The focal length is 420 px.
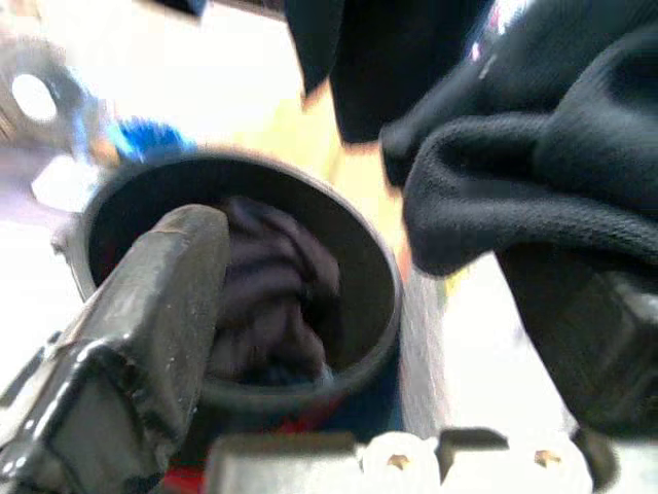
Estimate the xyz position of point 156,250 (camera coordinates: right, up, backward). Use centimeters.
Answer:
(-2.8, -0.1, -6.7)

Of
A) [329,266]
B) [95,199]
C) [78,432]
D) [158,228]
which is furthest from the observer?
[329,266]

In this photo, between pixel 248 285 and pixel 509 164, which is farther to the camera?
pixel 248 285

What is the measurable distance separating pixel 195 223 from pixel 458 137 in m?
0.05

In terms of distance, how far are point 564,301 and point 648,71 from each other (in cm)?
4.0

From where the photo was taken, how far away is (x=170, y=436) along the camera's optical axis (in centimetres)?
6.7

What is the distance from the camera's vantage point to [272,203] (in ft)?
1.67

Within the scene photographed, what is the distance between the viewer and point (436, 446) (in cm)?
6.2

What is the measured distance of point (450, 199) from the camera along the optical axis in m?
0.07

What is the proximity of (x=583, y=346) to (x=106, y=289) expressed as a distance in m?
0.07

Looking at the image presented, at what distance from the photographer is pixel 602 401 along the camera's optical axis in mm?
62

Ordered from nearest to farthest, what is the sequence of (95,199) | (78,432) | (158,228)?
(78,432), (158,228), (95,199)

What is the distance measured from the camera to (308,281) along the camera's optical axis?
493 millimetres

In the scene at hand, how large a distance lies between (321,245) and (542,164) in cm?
45.4

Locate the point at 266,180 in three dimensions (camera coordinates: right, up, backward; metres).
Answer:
(-0.073, 0.073, -0.488)

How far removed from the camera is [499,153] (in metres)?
0.07

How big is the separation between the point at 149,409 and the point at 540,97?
0.09m

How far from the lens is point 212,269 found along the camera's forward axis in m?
0.09

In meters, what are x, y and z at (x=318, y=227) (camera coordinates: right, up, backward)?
(-0.013, 0.018, -0.518)

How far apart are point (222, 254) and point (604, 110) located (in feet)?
0.25

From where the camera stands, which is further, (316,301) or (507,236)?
(316,301)

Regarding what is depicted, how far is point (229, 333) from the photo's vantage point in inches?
15.85
